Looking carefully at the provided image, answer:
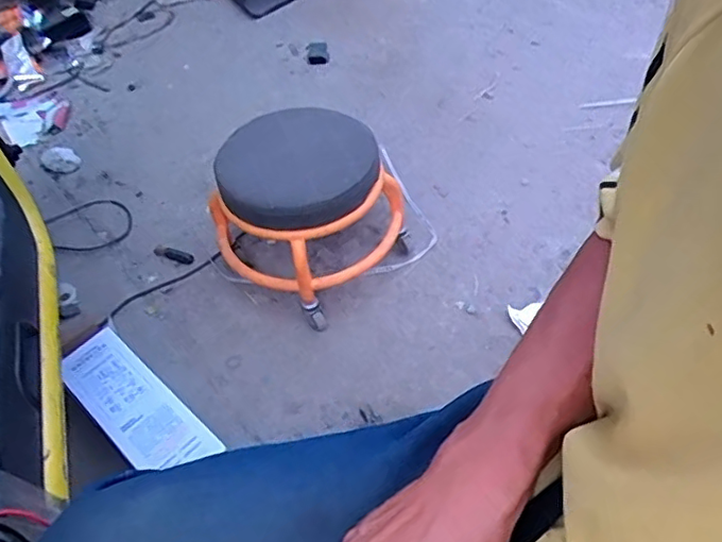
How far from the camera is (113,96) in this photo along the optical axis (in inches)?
56.58

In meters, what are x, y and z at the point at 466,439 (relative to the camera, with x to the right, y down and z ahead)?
(0.065, 0.103, 0.378)

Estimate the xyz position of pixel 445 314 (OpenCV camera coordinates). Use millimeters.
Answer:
(145, 74, 1067)

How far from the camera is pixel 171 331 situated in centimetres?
102.2

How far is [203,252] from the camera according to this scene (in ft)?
3.80

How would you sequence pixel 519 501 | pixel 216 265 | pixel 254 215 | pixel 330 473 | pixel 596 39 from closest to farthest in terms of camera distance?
pixel 519 501 → pixel 330 473 → pixel 254 215 → pixel 216 265 → pixel 596 39

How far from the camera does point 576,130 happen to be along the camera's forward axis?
1382 mm

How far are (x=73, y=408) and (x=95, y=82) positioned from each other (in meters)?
0.89

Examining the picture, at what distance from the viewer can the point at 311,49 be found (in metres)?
1.58

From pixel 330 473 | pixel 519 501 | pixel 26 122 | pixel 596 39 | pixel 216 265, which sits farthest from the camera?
pixel 596 39

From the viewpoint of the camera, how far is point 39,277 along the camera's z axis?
0.78 meters

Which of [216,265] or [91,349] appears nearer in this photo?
[91,349]

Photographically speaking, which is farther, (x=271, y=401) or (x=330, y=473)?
(x=271, y=401)

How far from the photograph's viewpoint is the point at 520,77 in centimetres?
152.8

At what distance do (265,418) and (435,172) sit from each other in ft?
2.04

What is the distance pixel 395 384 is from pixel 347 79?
0.84 metres

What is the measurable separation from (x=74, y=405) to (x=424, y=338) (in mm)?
544

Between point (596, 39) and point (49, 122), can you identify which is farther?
point (596, 39)

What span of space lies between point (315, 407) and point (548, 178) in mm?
675

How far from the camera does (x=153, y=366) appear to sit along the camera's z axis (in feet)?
3.15

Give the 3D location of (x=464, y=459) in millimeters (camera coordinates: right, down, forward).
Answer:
(62, 113, 370)

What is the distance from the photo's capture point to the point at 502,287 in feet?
3.58

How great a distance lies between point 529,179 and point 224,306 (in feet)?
2.15
